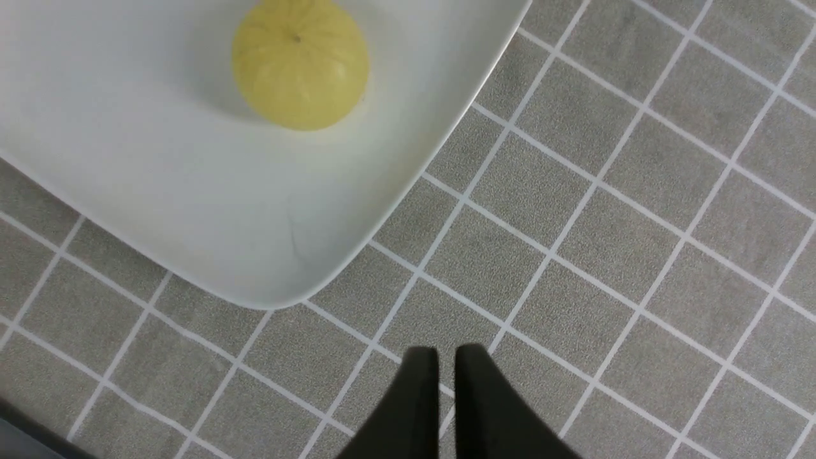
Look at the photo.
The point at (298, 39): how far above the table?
Approx. 2.1 inches
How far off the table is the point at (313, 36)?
Approx. 2.1 inches
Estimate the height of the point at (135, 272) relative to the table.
Approx. 0.0 inches
